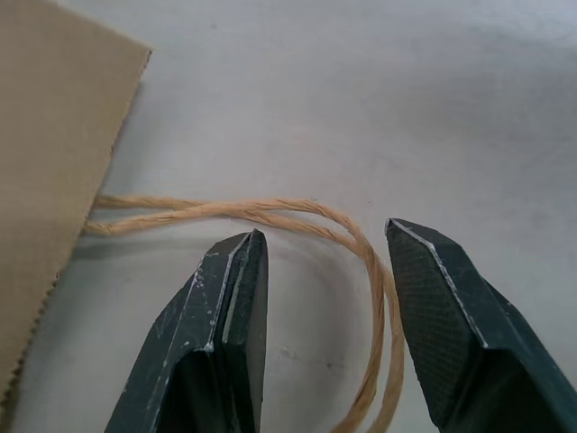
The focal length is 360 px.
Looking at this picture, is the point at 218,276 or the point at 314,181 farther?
the point at 314,181

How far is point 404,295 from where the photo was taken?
9.6cm

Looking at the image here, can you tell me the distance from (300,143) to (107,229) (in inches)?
2.90

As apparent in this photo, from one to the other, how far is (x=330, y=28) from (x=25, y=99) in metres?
0.134

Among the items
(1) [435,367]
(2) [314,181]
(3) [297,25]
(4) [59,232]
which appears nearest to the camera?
(1) [435,367]

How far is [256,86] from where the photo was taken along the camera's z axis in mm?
149

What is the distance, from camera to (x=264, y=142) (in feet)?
0.441

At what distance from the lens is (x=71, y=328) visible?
9.4 cm

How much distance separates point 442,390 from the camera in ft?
0.221

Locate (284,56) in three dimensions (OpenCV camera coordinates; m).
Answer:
(-0.002, -0.073, 0.160)

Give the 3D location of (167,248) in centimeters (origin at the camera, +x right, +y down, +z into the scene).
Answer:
(-3.7, 0.9, 10.8)

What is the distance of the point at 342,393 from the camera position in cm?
9.4

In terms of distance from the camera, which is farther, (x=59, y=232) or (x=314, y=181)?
(x=314, y=181)

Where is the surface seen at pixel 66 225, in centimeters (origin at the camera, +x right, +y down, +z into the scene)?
(-6.2, 0.2, 9.9)

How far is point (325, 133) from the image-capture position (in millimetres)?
140

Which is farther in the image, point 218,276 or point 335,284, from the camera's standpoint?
point 335,284

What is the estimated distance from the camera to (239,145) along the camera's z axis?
13.2 centimetres

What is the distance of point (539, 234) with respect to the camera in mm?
128

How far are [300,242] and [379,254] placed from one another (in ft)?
0.085

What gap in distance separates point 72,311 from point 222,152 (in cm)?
6.9

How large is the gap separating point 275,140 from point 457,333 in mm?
96

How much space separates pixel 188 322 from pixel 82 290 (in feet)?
0.180

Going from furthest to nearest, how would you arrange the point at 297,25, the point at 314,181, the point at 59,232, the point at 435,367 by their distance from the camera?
the point at 297,25
the point at 314,181
the point at 59,232
the point at 435,367
